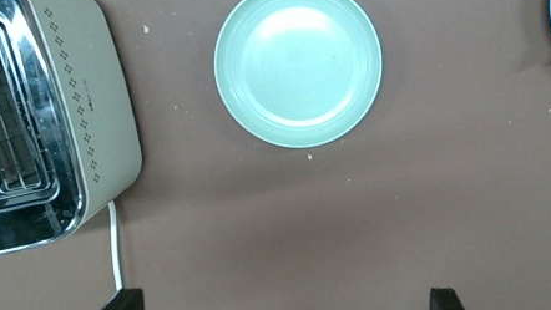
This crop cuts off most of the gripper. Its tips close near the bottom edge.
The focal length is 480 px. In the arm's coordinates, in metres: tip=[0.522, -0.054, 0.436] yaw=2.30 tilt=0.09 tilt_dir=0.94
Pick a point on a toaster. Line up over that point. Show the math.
Toaster: pixel (23, 49)
Where the gripper would land: (304, 104)
Gap right in the image ≈ -0.232 m
Gap up in the image ≈ 0.081 m
Image right, in the arm's axes = (cos(yaw), sin(yaw)) = (cos(2.30), sin(2.30)) = (-0.666, 0.746)
Image up, in the arm's axes = (-sin(yaw), cos(yaw)) = (-0.746, -0.666)
Move = gap right * image right + gap up * image up = -0.232 * (-0.666, 0.746) + 0.081 * (-0.746, -0.666) = (0.094, -0.227) m
Goal = tip + move = (0.522, -0.054) + (0.094, -0.227) = (0.616, -0.281) m
Distance to move = sqrt(0.094^2 + (-0.227)^2) = 0.246 m
Lined up before the move (within 0.02 m)? 0.246 >= 0.02, so no
